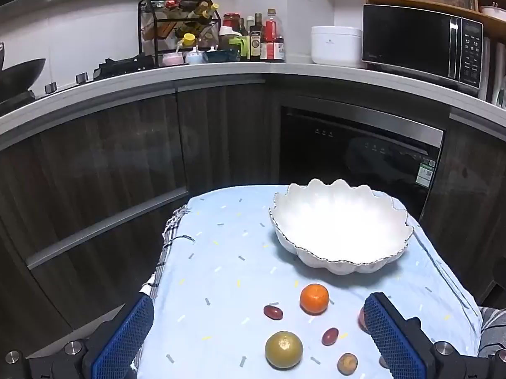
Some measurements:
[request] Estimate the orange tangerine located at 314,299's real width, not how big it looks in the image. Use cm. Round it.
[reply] 4
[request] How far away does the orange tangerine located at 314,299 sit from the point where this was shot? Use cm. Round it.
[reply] 35
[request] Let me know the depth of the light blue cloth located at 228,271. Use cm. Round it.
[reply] 44
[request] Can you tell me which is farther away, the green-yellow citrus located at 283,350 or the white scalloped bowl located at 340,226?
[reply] white scalloped bowl
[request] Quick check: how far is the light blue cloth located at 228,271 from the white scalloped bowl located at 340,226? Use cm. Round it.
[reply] 27
